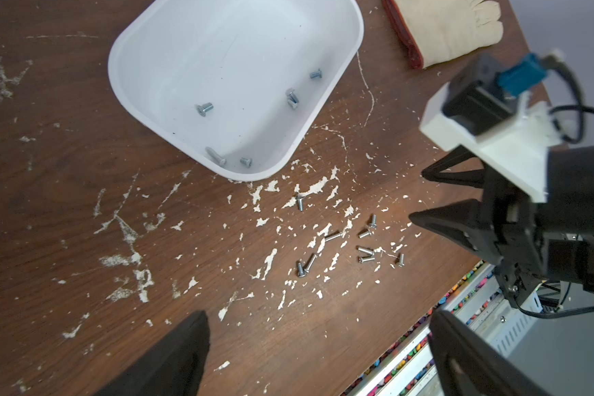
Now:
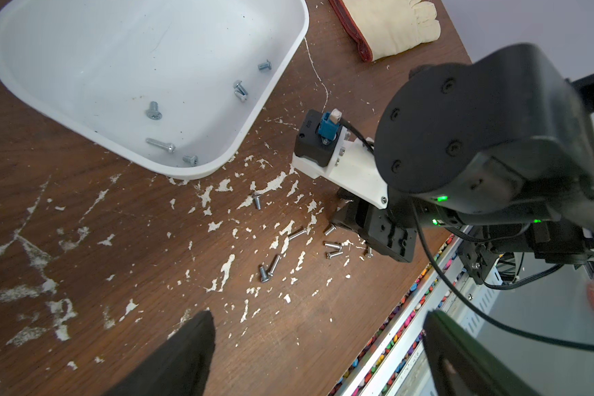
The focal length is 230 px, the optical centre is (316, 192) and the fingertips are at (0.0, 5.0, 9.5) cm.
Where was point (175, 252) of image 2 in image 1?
[229, 241]
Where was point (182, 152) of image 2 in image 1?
[238, 155]
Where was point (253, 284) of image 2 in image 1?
[290, 277]
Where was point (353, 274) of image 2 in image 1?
[383, 280]
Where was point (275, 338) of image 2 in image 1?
[306, 327]
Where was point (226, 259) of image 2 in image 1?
[269, 252]
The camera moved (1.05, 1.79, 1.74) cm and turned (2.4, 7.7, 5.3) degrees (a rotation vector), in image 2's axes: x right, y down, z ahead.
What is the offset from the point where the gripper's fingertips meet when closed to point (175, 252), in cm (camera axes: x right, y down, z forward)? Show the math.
In image 1: (229, 241)
Lens distortion: small
Corrected for the turn = (229, 241) rotated by (-2.4, -7.7, -5.3) degrees = (196, 265)
Disparity in x = 196 - 175 = 21 px
Pixels from centre = 196 - 316 = -120 px
Depth = (focal length · move right - pixels from centre · move ahead) / disparity = (230 · 1.05 - (-120) · 1.74) / 21 = (241.5 - (-208.8)) / 21 = 450.3 / 21 = 21.4 cm
Right of the camera ≈ -13.1 cm
Down from the camera ≈ 5.3 cm
Offset = (right, down, depth) - fingertips = (-13.1, 5.3, 21.4) - (0.0, 5.0, 9.5) = (-13.1, 0.3, 11.9) cm
Between the fingers? no
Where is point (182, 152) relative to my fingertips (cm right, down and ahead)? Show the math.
In image 1: (238, 155)
Lens distortion: small
Corrected for the turn = (238, 155) rotated by (-2.4, -7.7, -5.3) degrees = (199, 172)
Disparity in y = 172 - 152 = 20 px
Pixels from centre = 172 - 192 = -20 px
Depth = (focal length · move down - pixels from centre · move ahead) / disparity = (230 · 1.79 - (-20) · 1.74) / 20 = (411.7 - (-34.8)) / 20 = 446.5 / 20 = 22.3 cm
Right of the camera ≈ -13.0 cm
Down from the camera ≈ -3.6 cm
Offset = (right, down, depth) - fingertips = (-13.0, -3.6, 22.3) - (0.0, 5.0, 9.5) = (-13.0, -8.6, 12.8) cm
Between the fingers? no
